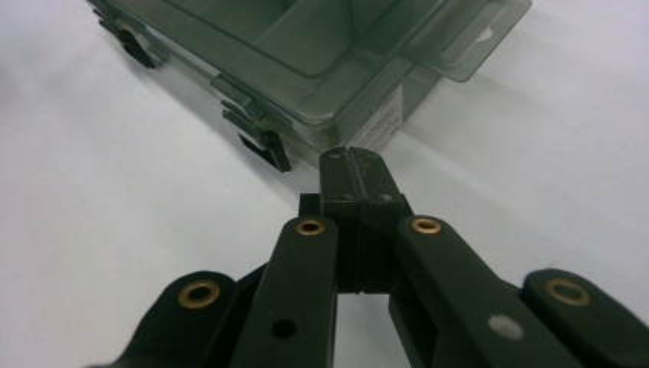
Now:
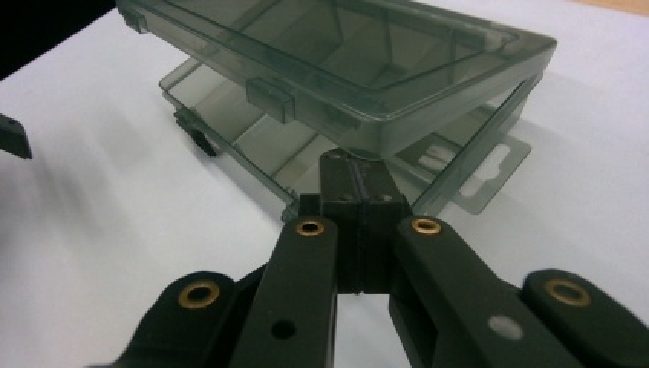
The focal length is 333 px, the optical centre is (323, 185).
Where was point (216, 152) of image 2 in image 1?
[155, 63]
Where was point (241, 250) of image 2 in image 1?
[183, 168]
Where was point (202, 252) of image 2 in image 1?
[138, 174]
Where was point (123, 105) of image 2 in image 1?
[42, 21]
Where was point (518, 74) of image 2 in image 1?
out of view
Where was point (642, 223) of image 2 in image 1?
out of view
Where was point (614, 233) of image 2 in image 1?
[623, 114]
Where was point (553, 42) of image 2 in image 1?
out of view
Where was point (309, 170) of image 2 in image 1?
hidden
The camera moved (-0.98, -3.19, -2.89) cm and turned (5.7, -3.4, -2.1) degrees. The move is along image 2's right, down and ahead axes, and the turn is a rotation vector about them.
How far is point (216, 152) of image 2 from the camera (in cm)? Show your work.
Same point in image 1: (155, 63)
Lens distortion: small
Without the rotation = (155, 63) rotated by (-5.7, 3.4, 2.1) degrees = (187, 97)
Parallax in y = 97 - 152 = -55 px
Pixels from centre = 97 - 185 = -88 px
Depth = (focal length * move down - pixels from centre * move ahead) / parallax = (333 * (-3.19) - (-88) * (-2.89)) / (-55) = (-1062.27 - 254.32) / (-55) = -1316.59 / (-55) = 23.9 cm
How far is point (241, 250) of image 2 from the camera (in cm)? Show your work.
Same point in image 1: (183, 168)
Lens distortion: small
Without the rotation = (183, 168) rotated by (-5.7, 3.4, 2.1) degrees = (206, 197)
Parallax in y = 197 - 250 = -53 px
Pixels from centre = 197 - 185 = 12 px
Depth = (focal length * move down - pixels from centre * move ahead) / parallax = (333 * (-3.19) - 12 * (-2.89)) / (-53) = (-1062.27 - (-34.68)) / (-53) = -1027.59 / (-53) = 19.4 cm
